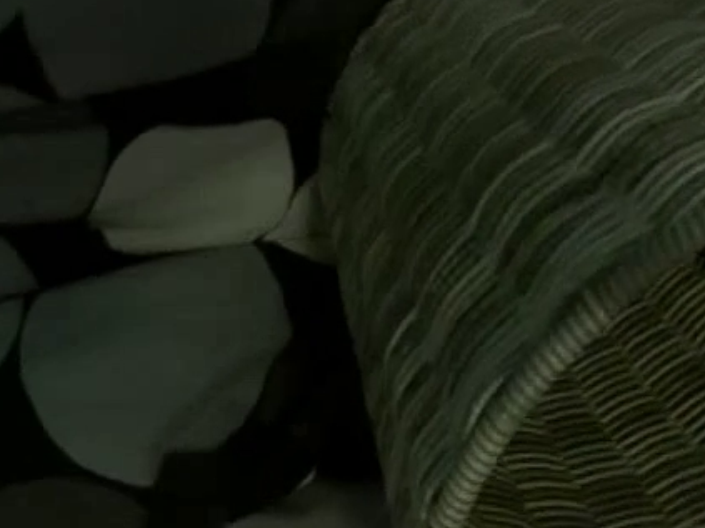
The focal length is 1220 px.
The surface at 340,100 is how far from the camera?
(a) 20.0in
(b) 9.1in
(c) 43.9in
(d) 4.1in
(a) 20.0in
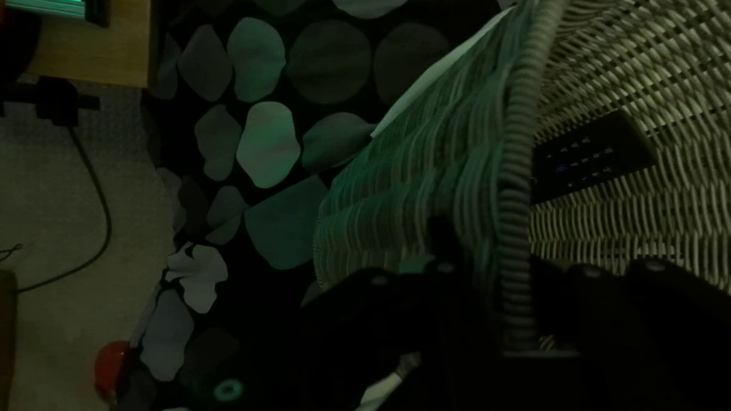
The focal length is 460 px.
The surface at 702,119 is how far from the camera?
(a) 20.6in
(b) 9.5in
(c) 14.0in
(b) 9.5in
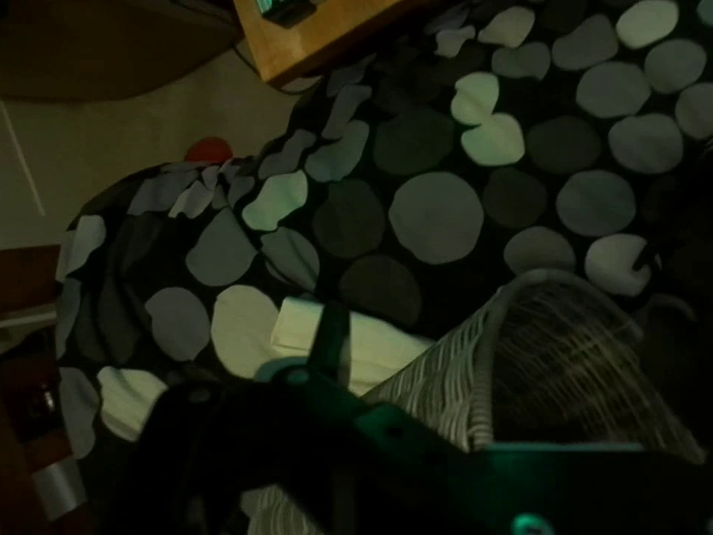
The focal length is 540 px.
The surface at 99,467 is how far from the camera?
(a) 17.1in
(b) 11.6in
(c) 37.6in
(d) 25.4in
(d) 25.4in
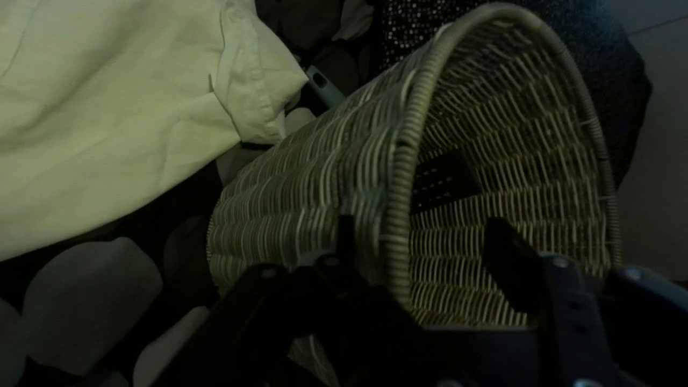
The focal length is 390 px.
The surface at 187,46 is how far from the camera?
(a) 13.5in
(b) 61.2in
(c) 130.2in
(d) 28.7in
(a) 13.5in
